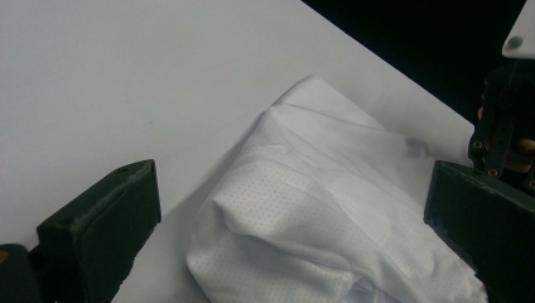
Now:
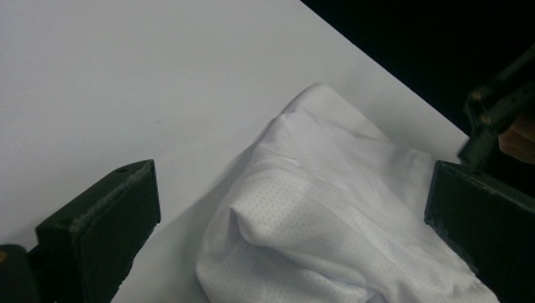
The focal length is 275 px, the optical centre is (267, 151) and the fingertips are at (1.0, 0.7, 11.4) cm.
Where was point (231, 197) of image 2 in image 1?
[215, 190]
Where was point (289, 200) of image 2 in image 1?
[271, 190]
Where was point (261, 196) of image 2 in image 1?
[243, 188]
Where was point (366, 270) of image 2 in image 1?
[349, 254]
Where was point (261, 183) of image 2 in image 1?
[244, 176]
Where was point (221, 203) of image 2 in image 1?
[208, 197]
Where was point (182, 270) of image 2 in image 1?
[175, 263]
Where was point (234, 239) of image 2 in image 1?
[222, 230]
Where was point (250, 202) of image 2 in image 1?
[232, 194]
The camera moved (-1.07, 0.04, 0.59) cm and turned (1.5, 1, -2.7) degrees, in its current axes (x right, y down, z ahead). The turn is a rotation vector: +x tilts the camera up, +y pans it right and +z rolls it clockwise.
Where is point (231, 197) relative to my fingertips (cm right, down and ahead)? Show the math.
In image 1: (215, 190)
Lens distortion: small
Corrected for the turn = (215, 190) rotated by (-1.5, -1, 2.7) degrees = (208, 195)
Parallax in x = 208 - 231 = -23 px
Pixels from centre = 208 - 267 = -59 px
Depth = (focal length * move right - pixels from centre * move ahead) / parallax = (275 * (-1.07) - (-59) * 0.59) / (-23) = (-294.25 - (-34.81)) / (-23) = -259.44 / (-23) = 11.3 cm
Right of the camera = (x - centre x) * depth / focal length = (231 - 267) * 11.3 / 275 = -1.5 cm
Down from the camera = (y - centre y) * depth / focal length = (197 - 151) * 11.3 / 275 = 1.9 cm
From the fingertips = (right, down, depth) - fingertips = (-1.5, 1.9, 11.3) - (1.0, 0.7, 11.4) = (-2.5, 1.2, -0.1) cm
Between the fingers? maybe
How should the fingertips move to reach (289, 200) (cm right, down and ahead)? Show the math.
In image 1: (271, 190)
Lens distortion: small
Corrected for the turn = (271, 190) rotated by (-1.5, -1, 2.7) degrees = (264, 197)
Parallax in x = 264 - 289 = -25 px
Pixels from centre = 264 - 267 = -3 px
Depth = (focal length * move right - pixels from centre * move ahead) / parallax = (275 * (-1.07) - (-3) * 0.59) / (-25) = (-294.25 - (-1.77)) / (-25) = -292.48 / (-25) = 11.7 cm
Right of the camera = (x - centre x) * depth / focal length = (289 - 267) * 11.7 / 275 = 0.9 cm
Down from the camera = (y - centre y) * depth / focal length = (200 - 151) * 11.7 / 275 = 2.1 cm
From the fingertips = (right, down, depth) - fingertips = (0.9, 2.1, 11.7) - (1.0, 0.7, 11.4) = (-0.1, 1.4, 0.3) cm
Between the fingers? maybe
